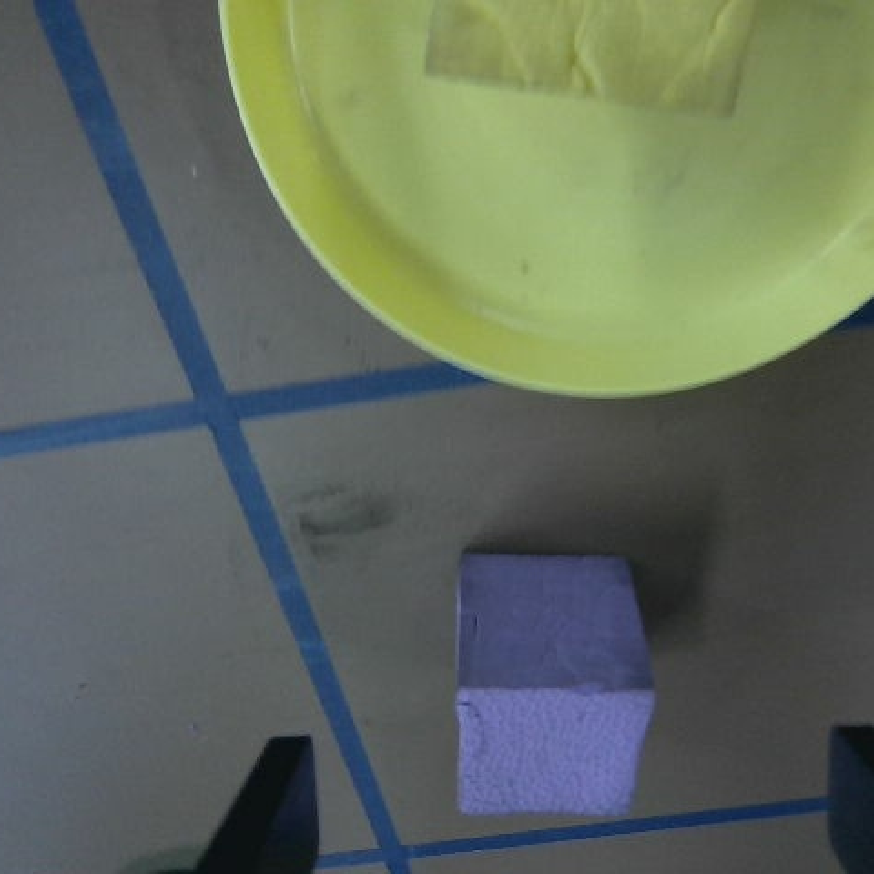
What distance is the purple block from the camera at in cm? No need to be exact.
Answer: 24
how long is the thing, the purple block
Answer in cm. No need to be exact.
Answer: 8
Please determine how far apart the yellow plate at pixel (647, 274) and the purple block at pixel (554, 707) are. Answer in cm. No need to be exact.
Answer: 13
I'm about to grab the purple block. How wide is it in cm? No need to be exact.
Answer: 6
